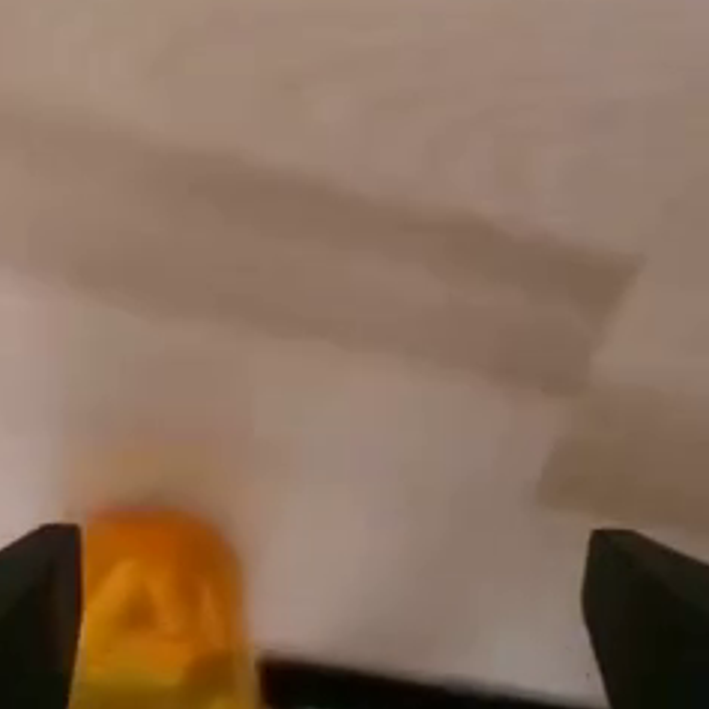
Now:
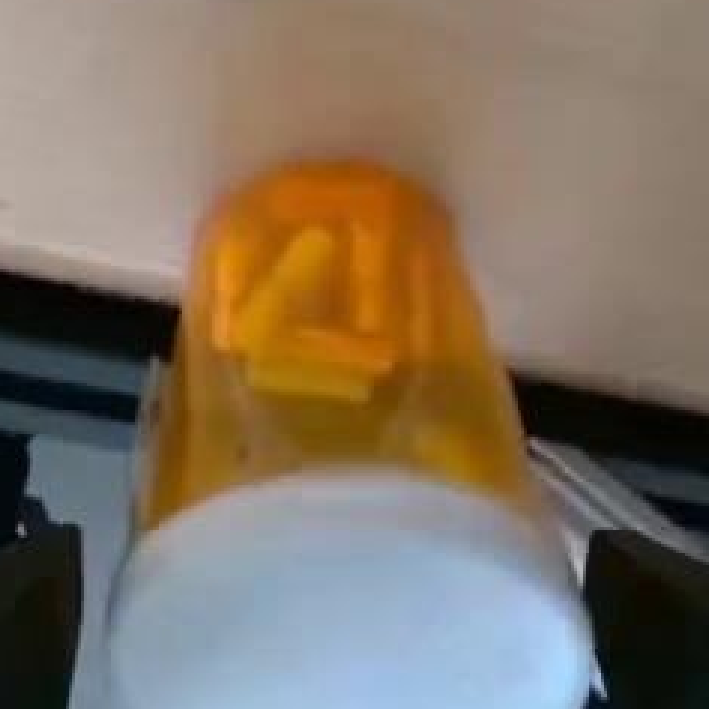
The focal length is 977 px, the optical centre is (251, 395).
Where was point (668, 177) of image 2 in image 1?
[375, 524]
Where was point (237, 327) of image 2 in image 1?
hidden
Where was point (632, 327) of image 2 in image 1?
[371, 625]
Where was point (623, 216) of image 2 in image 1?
[348, 550]
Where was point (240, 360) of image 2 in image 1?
hidden
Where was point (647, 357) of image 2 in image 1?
[388, 646]
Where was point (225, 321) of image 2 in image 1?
hidden
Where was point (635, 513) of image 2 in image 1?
out of view
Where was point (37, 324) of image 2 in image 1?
out of view
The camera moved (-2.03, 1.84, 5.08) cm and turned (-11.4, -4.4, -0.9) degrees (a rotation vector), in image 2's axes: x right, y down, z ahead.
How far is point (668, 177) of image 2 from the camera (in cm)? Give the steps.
Match in image 1: (375, 524)
Lens distortion: small
Corrected for the turn = (375, 524) rotated by (11.4, 4.4, 0.9) degrees = (451, 332)
Shift in x = 451 − 668 = -217 px
Pixels from centre = 451 − 251 = 200 px
Depth = (focal length × move right − pixels from centre × move ahead) / shift = (977 × (-2.03) − 200 × 5.08) / (-217) = (-1983.31 − 1016) / (-217) = -2999.31 / (-217) = 13.8 cm
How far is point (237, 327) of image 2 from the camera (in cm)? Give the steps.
Match in image 1: hidden, so can't triangulate
Depth by eye ≈ 11.2 cm
